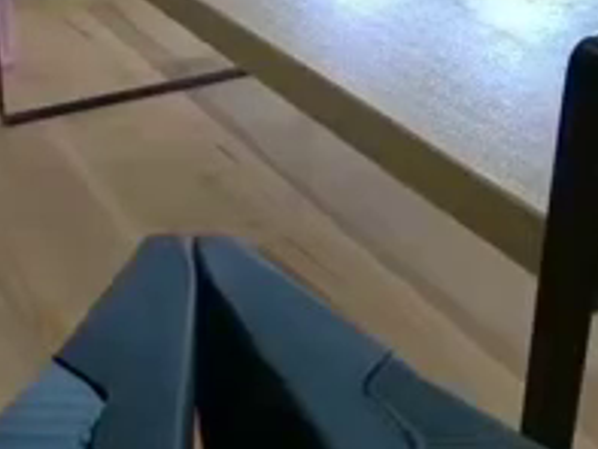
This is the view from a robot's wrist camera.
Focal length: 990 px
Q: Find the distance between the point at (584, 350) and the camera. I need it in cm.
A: 17.6
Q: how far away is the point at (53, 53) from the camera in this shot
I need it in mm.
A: 623
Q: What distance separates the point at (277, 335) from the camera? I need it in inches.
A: 3.2
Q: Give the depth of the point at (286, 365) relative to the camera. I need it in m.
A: 0.076
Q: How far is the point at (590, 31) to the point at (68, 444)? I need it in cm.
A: 21.6
